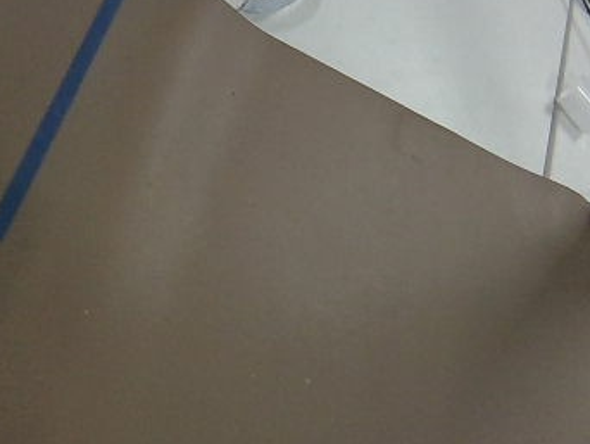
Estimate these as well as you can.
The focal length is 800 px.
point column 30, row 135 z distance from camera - 416 mm.
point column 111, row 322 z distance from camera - 403 mm.
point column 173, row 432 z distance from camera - 399 mm.
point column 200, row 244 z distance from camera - 439 mm.
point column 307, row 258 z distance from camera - 466 mm.
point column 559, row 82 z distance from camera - 772 mm.
